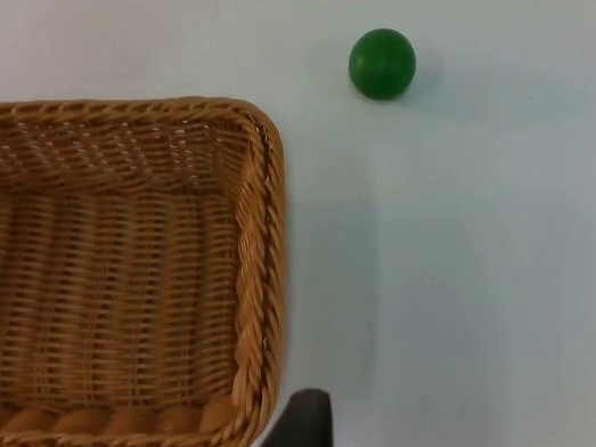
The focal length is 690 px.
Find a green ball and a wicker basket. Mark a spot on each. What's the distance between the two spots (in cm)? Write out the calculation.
Green ball: pixel (383, 56), depth ≈ 43.0 cm
Wicker basket: pixel (143, 206), depth ≈ 41.7 cm
Difference in the image plane ≈ 17.2 cm
Depth difference = 43.0 − 41.7 = 1.3 cm
Straight-line distance = √(difference in the image plane² + depth difference²) = √(17.2² + 1.3²) = 17.2 cm
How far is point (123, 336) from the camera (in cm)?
38.3
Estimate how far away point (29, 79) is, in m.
0.468
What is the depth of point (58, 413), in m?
0.363
